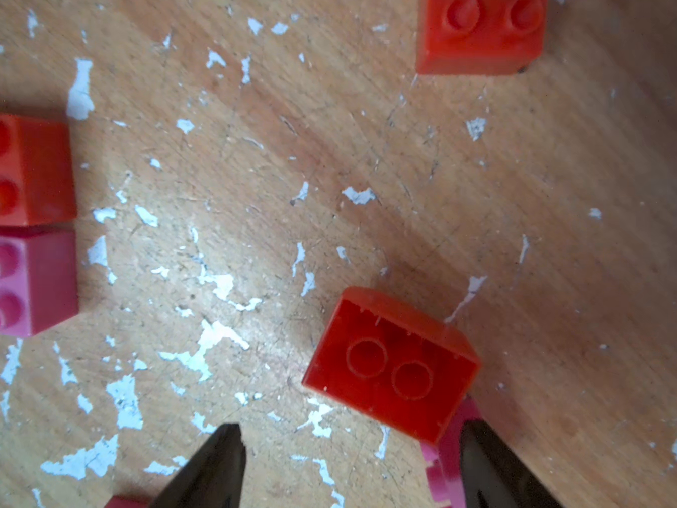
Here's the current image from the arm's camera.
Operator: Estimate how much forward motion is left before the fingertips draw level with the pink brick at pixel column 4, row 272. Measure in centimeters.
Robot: 2.8 cm from the fingertips.
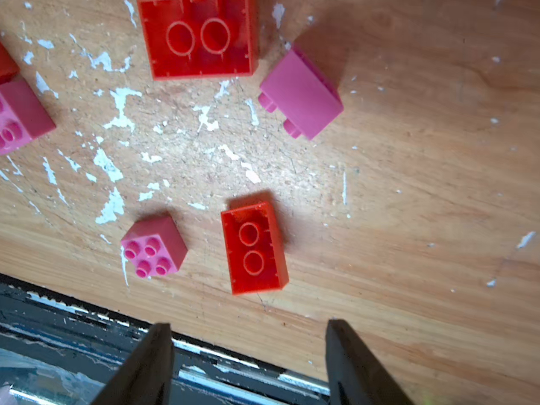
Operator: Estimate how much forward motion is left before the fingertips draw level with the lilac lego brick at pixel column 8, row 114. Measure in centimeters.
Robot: 9.8 cm from the fingertips.
